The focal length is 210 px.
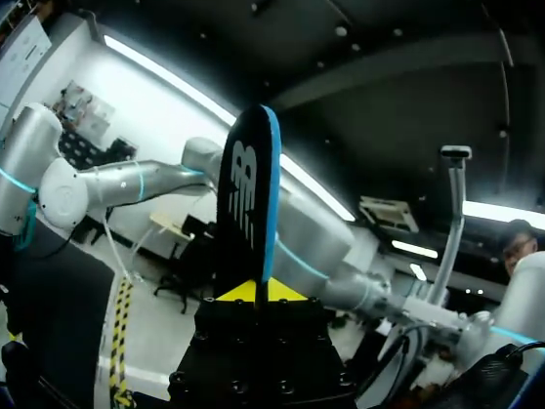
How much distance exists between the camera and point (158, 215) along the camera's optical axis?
8.469 ft

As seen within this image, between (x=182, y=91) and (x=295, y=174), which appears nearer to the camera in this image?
(x=182, y=91)

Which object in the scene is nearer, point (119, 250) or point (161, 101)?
point (119, 250)

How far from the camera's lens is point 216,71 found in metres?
2.579

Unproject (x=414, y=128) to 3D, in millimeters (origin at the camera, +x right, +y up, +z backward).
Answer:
(1895, 997, -2125)

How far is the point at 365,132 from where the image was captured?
280.6 centimetres

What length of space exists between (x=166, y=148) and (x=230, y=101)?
46.86 inches

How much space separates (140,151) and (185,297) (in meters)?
2.048

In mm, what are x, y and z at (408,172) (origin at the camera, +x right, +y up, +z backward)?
(2313, 535, -2918)

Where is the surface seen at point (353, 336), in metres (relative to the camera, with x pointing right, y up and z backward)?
(1.951, -3.143, -3.924)

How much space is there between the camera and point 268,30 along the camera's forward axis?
1.854 meters

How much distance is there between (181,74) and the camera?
2.217 m

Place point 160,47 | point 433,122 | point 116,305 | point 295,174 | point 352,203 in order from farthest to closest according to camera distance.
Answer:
point 352,203 → point 295,174 → point 160,47 → point 433,122 → point 116,305

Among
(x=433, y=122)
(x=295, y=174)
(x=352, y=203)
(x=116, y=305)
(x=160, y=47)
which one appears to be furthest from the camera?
(x=352, y=203)

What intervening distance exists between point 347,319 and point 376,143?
13.964 feet

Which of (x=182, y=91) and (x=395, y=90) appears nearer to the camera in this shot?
(x=395, y=90)

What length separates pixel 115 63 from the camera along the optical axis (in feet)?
6.316

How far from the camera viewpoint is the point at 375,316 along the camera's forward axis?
1.561 feet

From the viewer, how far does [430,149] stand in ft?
7.293

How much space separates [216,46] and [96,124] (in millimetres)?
2097

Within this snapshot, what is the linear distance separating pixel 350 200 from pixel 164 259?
3732 mm

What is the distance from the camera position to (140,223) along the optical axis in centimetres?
254.8

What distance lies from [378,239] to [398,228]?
4.326ft
